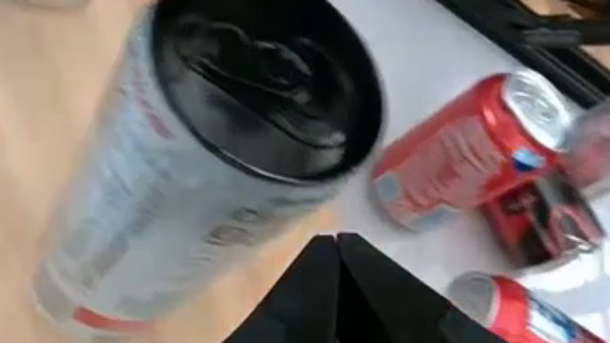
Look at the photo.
1. Is it the case that the point at (226, 194) lies farther from the camera than the point at (576, 26)? (yes/no)
no
2. If I'm looking through this camera, how far away is the black-topped can at pixel (195, 154)? I need it in cm.
approx. 11 cm
3. What is the depth value of the point at (124, 162)? I need it in cm.
approx. 12 cm
4. Estimate depth: the point at (40, 286). I need it in cm.
approx. 20 cm
5. Depth estimate for the point at (282, 68), please. I need it in cm.
approx. 12 cm
